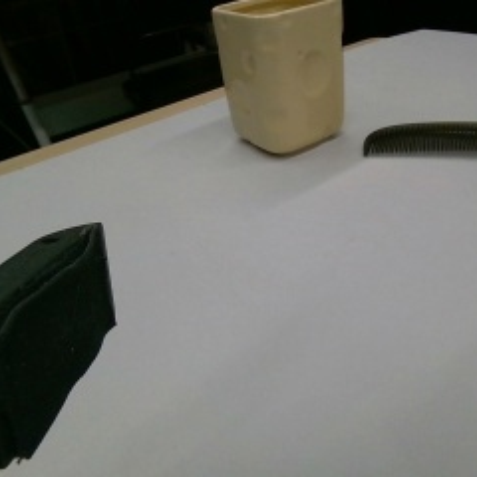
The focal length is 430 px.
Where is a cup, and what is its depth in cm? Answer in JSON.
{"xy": [279, 34], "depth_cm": 30.2}
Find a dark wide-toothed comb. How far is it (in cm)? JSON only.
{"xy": [420, 138], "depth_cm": 34.6}
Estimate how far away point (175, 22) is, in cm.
158.4
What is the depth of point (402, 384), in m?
0.184
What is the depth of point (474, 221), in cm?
27.0
